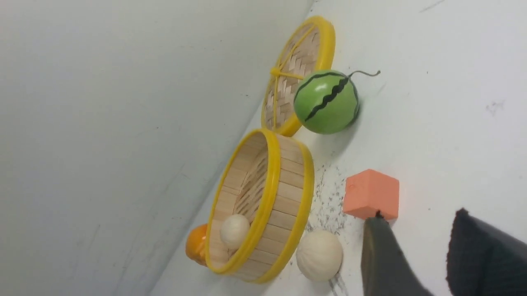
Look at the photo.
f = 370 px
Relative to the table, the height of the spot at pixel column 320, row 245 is 0.030 metres.
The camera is 0.240 metres above the table.
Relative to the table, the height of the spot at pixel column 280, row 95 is 0.026 metres.
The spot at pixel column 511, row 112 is 0.000 metres above the table.
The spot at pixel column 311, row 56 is 0.019 metres above the table.
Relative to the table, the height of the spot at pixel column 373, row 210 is 0.023 metres.
